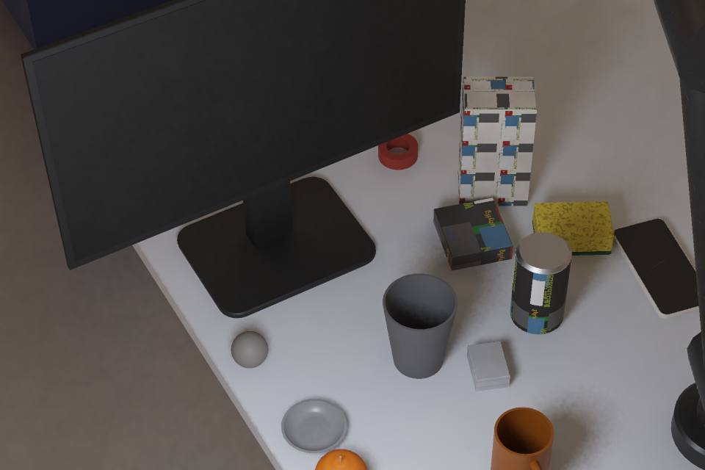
depth to the sponge at <577, 225> (m) ... 2.03
the box at <496, 139> distance to camera (m) ... 2.01
3D dist the ball at <249, 349> to the sponge at <577, 225> (m) ... 0.45
